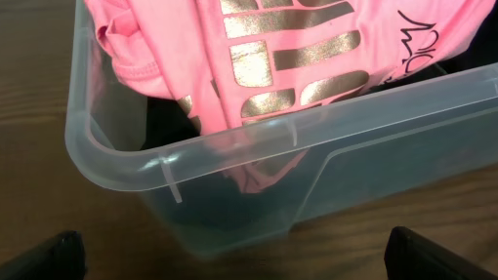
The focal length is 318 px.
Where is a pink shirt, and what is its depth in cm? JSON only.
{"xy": [303, 35], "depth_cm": 13.9}
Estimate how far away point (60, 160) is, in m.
0.268
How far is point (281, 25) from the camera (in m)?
0.138
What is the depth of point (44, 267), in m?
0.077
